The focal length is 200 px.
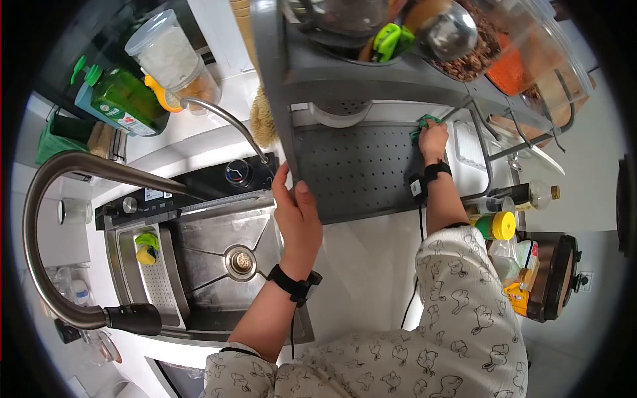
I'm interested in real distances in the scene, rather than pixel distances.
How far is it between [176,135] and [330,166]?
351mm

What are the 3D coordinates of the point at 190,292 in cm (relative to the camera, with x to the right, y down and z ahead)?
(-48.2, 31.9, 58.4)

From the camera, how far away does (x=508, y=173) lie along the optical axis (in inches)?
20.03

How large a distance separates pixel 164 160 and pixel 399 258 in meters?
0.647

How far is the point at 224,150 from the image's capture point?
0.416 meters

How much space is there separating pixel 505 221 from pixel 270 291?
0.412 meters

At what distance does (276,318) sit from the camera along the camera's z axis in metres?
0.259

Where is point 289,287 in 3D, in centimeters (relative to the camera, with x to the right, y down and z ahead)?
(-4.6, 11.7, 27.2)

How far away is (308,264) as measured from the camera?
0.282 metres

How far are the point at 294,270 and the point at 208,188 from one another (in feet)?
3.736

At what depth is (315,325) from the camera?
1.368 feet

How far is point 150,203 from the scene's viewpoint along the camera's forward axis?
37.0 cm

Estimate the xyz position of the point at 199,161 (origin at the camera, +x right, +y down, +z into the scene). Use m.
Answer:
(-0.295, -0.106, 0.419)

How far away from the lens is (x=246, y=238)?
2.024ft

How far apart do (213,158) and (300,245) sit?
31.8 centimetres

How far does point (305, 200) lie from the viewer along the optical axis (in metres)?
0.262

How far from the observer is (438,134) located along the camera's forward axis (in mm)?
374

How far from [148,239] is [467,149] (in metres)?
1.085
